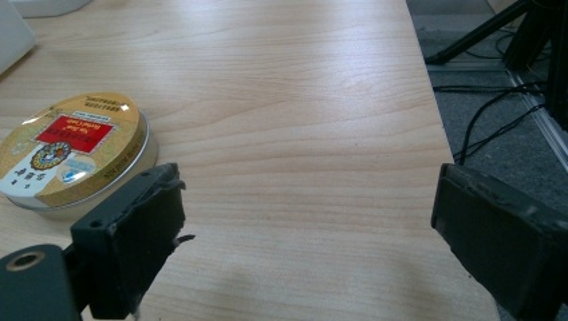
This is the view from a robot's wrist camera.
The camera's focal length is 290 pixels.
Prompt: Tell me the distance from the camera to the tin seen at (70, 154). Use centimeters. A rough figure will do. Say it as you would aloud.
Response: Thirteen centimetres

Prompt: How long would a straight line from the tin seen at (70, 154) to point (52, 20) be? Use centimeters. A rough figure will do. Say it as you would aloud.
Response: Twenty-six centimetres

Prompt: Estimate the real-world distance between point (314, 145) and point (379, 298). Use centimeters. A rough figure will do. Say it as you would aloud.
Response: Eight centimetres

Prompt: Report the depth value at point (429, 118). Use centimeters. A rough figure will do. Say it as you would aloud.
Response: Sixteen centimetres

